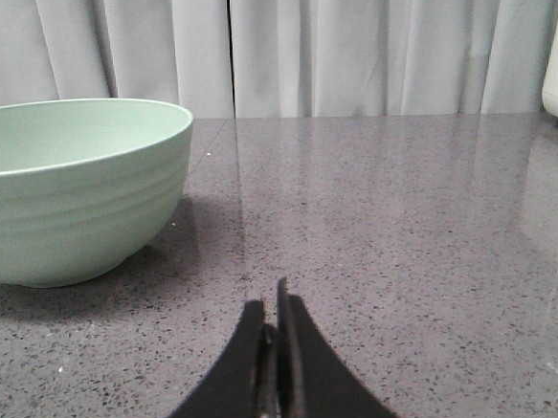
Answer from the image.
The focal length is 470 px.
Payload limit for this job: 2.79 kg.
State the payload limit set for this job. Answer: 2.79 kg
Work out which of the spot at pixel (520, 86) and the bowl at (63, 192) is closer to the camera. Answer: The bowl at (63, 192)
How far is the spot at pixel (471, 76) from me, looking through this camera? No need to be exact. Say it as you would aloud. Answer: Seventy centimetres
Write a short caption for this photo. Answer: Bowl on a speckled countertop
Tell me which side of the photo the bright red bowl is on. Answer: Left side, but it's pale green, not red
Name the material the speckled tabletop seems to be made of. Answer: Granite or similar stone
